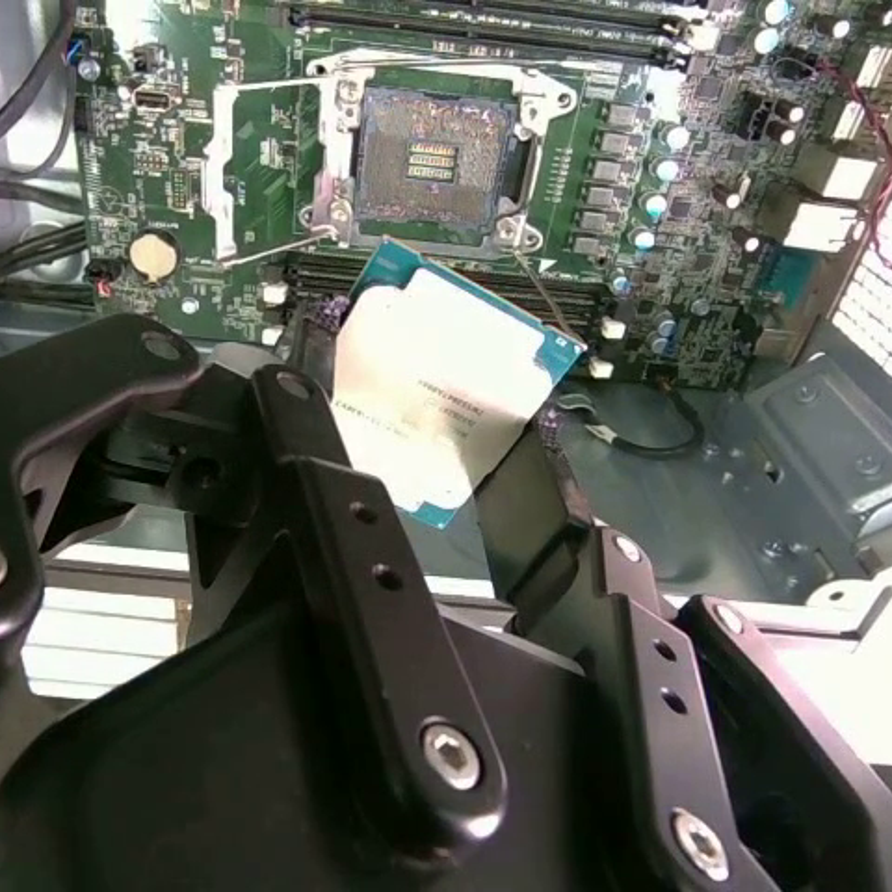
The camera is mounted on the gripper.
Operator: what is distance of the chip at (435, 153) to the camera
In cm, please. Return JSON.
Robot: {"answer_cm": 29.0}
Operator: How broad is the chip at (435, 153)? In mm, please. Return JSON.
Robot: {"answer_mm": 59}
